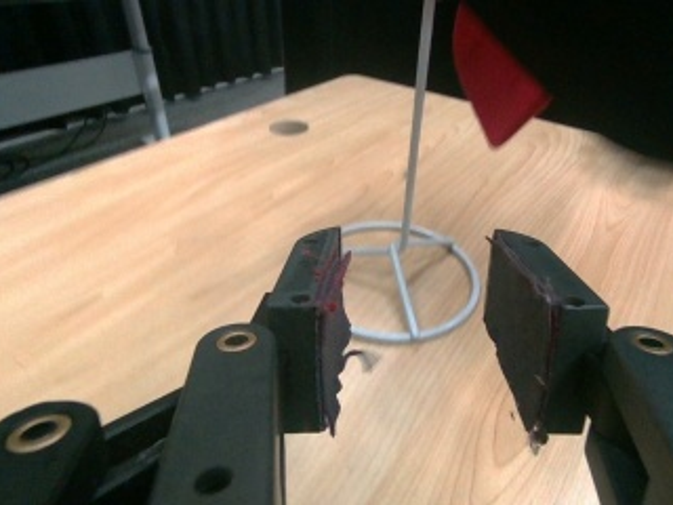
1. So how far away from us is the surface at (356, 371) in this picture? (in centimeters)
27.6 cm
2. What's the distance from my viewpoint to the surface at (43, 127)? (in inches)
79.5 in
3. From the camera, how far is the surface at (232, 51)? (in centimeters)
254.5 cm
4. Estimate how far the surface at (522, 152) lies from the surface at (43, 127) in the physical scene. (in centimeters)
211.5 cm
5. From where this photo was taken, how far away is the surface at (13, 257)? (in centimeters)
37.1 cm
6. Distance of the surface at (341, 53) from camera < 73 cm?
no
